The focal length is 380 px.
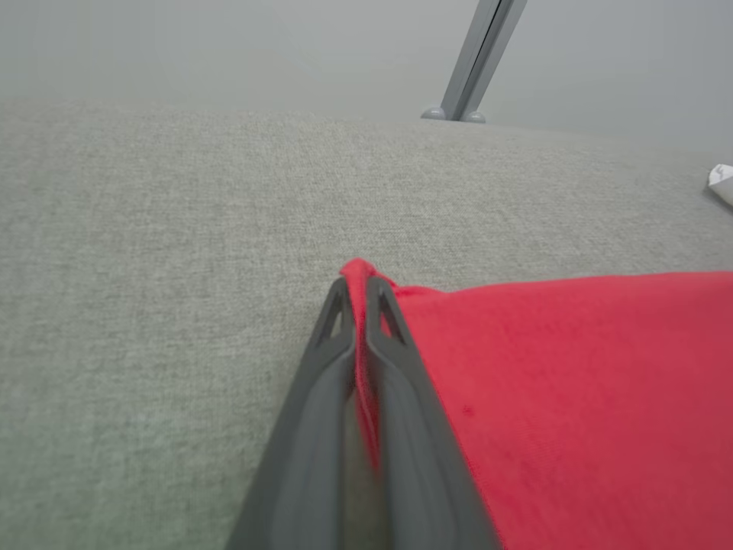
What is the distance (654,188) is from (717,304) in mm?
110

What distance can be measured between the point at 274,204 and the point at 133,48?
0.420 m

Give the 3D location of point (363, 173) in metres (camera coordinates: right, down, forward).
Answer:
(-0.002, -0.050, 0.184)

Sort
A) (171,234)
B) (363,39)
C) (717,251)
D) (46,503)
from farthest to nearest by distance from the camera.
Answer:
(363,39) → (717,251) → (171,234) → (46,503)

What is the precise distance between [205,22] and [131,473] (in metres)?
0.482

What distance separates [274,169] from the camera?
0.173m

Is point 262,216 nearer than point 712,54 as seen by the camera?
Yes

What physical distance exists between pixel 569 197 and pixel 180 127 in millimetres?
208

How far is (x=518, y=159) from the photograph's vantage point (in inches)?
8.87

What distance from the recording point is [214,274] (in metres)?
0.126

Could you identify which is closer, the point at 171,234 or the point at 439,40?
the point at 171,234

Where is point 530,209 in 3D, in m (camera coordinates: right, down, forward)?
(0.082, -0.033, 0.185)

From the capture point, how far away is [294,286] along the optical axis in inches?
5.04

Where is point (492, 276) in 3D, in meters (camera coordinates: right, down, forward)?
(0.049, 0.001, 0.146)

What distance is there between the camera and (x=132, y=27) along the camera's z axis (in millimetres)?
401

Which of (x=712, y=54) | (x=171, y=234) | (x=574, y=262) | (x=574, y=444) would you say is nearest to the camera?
(x=574, y=444)

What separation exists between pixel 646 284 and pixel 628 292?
0.019 m

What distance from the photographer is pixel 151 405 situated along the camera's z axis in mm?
95

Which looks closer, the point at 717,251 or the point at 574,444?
the point at 574,444

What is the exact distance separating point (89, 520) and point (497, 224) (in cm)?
16.9

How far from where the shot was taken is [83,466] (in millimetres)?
84

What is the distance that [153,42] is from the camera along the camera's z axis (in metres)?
0.416

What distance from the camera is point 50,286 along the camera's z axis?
0.366 ft
